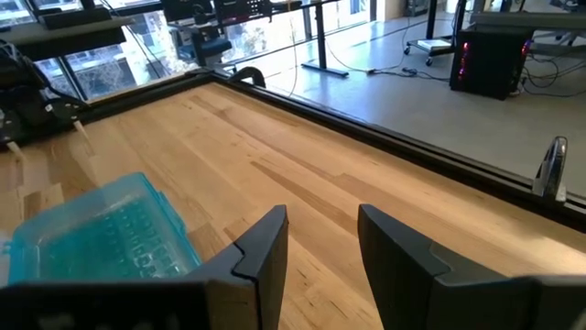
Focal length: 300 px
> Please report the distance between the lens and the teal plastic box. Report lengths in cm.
approx. 33.5 cm
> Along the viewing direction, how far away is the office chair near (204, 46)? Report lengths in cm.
approx. 308.5 cm
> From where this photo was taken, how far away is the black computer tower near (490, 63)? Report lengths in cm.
approx. 235.7 cm
